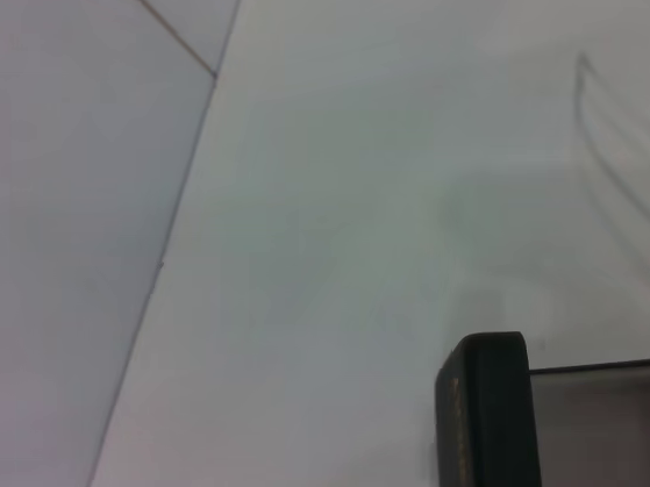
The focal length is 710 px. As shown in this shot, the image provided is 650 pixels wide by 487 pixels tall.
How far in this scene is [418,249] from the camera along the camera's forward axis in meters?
0.351

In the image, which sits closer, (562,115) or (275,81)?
(562,115)

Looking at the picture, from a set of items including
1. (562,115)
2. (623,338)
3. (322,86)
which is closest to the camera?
(623,338)

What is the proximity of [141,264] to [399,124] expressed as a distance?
0.164m

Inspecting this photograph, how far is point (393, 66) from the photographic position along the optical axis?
1.358 ft

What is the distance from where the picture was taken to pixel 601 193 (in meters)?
0.318

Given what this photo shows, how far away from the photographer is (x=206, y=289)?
0.404 m

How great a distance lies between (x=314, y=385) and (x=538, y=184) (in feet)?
0.474

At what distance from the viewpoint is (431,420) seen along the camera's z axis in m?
0.309

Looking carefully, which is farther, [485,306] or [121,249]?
[121,249]

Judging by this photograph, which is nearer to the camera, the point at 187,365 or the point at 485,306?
the point at 485,306

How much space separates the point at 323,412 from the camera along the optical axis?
336 millimetres

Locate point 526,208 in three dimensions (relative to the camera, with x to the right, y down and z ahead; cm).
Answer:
(9.5, -1.6, 33.3)

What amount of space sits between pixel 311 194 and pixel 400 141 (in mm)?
58

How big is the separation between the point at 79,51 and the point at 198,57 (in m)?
0.098

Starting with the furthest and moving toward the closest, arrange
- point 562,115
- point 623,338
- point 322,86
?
point 322,86 → point 562,115 → point 623,338

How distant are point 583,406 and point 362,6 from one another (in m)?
0.285

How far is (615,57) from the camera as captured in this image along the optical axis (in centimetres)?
34.7

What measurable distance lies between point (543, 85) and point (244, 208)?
17.8 cm

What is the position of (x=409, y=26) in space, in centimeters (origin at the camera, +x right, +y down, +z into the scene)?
(5.0, -13.0, 42.2)

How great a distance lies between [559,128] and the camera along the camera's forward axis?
344 millimetres

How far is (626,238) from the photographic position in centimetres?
30.3

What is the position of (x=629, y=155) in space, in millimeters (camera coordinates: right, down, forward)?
(137, -40, 320)
